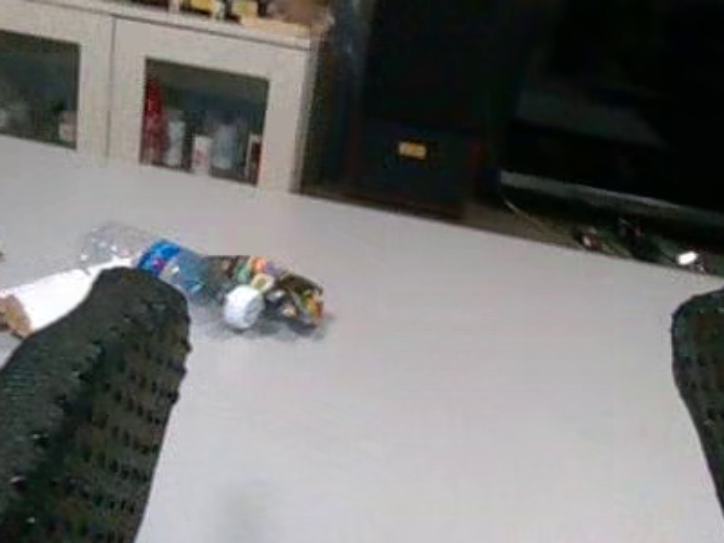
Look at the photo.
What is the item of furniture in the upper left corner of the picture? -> A white cabinet with glass panels
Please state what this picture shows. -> The picture shows a white surface with a clear plastic bottle and a colourful wrapper-like item on it, viewed between two dark, textured gripper fingers.
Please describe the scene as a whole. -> Two dark gripper fingers with bumpy surfaces extend over a white surface, where a clear plastic bottle with a blue label, a multicoloured wrapper-like item and a white object lie grouped on the left. Behind the surface stands a white cabinet with glass panels, with various containers visible inside. A large dark screen-like object and other dark items occupy the upper right of the background.
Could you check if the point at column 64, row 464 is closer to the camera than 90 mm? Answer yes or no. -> yes
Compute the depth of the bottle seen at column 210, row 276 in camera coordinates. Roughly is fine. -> 558 mm
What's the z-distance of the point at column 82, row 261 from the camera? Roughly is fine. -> 573 mm
